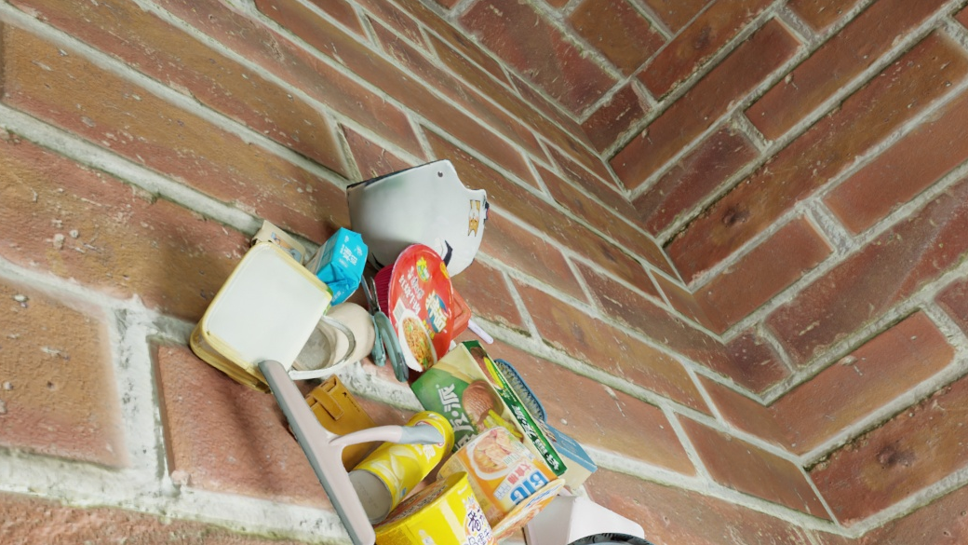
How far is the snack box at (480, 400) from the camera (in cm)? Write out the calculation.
Opposite edges: (462, 342), (558, 476)
Actual span across the line of sight ~ 24.1 cm
Span in pixels = sqrt((558 - 462)**2 + (476 - 342)**2) = 165 px
Focal length ~ 850 px
Distance from the camera = focal length * actual span / span in pixels = 850 * 24.1 / 165 = 124.2 cm
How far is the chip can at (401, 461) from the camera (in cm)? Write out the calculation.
Opposite edges: (359, 501), (446, 419)
Actual span across the line of sight ~ 15.1 cm
Span in pixels = sqrt((446 - 359)**2 + (501 - 419)**2) = 120 px
Distance from the camera = focal length * actual span / span in pixels = 850 * 15.1 / 120 = 107.0 cm
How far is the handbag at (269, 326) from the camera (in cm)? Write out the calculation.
Opposite edges: (298, 262), (225, 374)
Actual span across the line of sight ~ 16.1 cm
Span in pixels = sqrt((298 - 225)**2 + (374 - 262)**2) = 134 px
Distance from the camera = focal length * actual span / span in pixels = 850 * 16.1 / 134 = 102.1 cm
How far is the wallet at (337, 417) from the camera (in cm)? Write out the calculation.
Opposite edges: (322, 382), (366, 456)
Actual span across the line of sight ~ 10.8 cm
Span in pixels = sqrt((366 - 322)**2 + (456 - 382)**2) = 86 px
Distance from the camera = focal length * actual span / span in pixels = 850 * 10.8 / 86 = 106.7 cm
